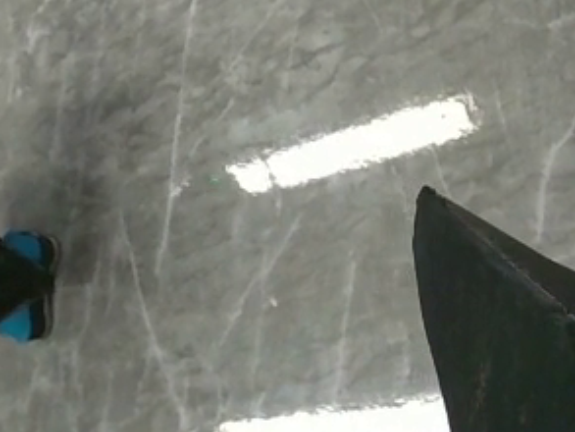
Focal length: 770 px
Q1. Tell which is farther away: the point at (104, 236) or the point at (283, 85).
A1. That's the point at (104, 236).

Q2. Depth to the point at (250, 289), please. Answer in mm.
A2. About 451 mm from the camera.

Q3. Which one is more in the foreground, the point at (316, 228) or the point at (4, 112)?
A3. The point at (316, 228) is closest.

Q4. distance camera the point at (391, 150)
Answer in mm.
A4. About 408 mm from the camera.

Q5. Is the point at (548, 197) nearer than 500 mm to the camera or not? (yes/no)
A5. Yes

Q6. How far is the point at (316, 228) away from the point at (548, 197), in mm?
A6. My estimate is 122 mm.

